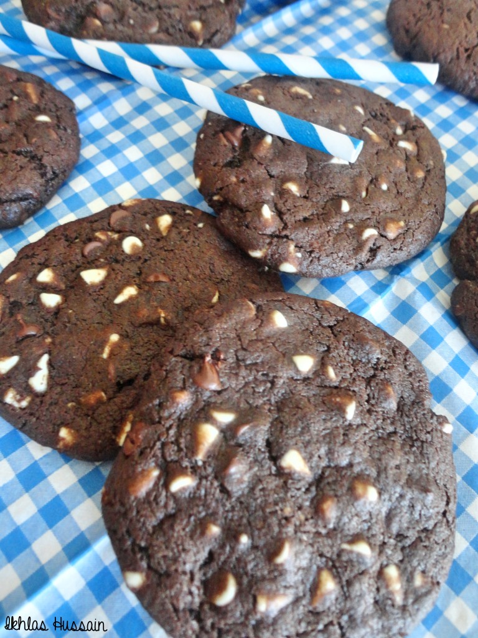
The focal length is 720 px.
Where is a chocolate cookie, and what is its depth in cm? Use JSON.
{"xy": [320, 185], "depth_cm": 21.1}
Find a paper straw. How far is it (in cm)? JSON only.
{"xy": [276, 63], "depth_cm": 23.5}
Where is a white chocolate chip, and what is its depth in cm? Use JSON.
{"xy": [271, 603], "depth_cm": 15.9}
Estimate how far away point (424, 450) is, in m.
0.18
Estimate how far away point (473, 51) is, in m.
0.26
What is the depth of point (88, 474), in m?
0.19
